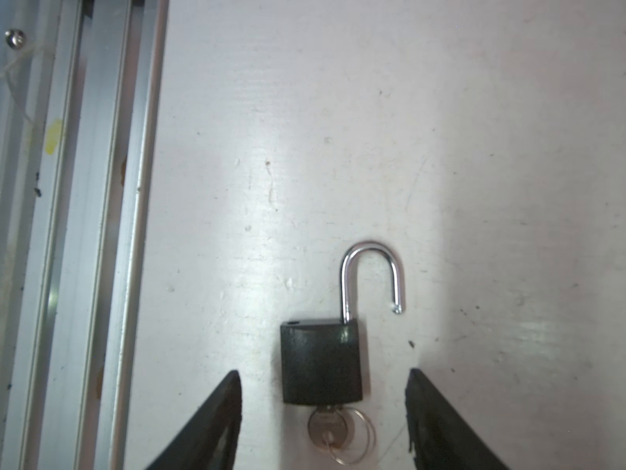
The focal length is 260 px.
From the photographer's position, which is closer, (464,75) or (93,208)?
(464,75)

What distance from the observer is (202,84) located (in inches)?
5.21

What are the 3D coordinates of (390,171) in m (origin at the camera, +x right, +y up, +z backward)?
(0.034, 0.026, -0.115)

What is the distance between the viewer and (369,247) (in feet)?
0.37

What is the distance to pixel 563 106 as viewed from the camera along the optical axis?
106mm

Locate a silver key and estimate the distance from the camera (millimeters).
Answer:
(327, 433), 110 millimeters

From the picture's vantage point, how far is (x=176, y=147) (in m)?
0.13

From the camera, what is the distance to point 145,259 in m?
0.13

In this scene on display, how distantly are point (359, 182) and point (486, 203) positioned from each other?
0.05 m

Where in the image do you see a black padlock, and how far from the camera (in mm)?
[321, 366], 103 mm

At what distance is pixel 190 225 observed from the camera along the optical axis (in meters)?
0.13

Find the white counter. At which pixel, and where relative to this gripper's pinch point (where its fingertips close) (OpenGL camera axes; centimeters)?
[487, 163], offset (7.3, 7.9, -1.5)

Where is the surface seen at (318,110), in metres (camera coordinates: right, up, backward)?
(0.002, 0.054, -0.122)

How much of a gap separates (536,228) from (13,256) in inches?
9.73

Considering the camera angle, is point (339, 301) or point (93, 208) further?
point (93, 208)

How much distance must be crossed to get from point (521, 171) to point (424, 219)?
0.142 feet

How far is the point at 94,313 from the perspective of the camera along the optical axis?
0.13 metres

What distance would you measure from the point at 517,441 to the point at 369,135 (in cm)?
13.0

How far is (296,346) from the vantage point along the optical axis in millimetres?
105
